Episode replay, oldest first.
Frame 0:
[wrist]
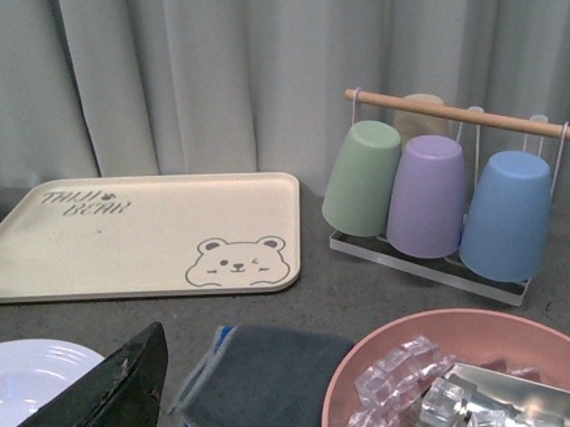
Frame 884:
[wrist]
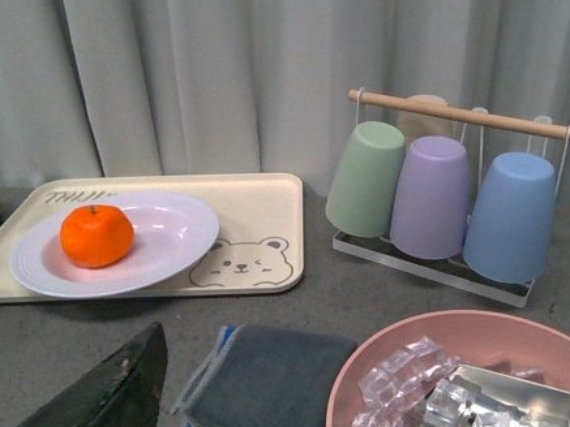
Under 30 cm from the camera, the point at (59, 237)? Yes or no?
No
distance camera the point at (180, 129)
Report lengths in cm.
74.3 cm
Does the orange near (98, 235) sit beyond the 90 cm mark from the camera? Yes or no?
No
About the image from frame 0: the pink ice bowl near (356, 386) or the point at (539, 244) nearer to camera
The pink ice bowl near (356, 386)
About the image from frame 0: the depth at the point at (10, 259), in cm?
63.2 cm
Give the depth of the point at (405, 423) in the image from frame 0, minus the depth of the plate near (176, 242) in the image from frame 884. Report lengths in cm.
-31.5 cm
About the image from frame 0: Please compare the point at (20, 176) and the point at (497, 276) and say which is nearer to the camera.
The point at (497, 276)
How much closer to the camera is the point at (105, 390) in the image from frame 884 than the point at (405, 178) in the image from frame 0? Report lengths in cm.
41.4 cm
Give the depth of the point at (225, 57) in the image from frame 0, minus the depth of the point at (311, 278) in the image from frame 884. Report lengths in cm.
9.4 cm
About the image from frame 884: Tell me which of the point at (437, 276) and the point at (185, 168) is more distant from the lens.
The point at (185, 168)
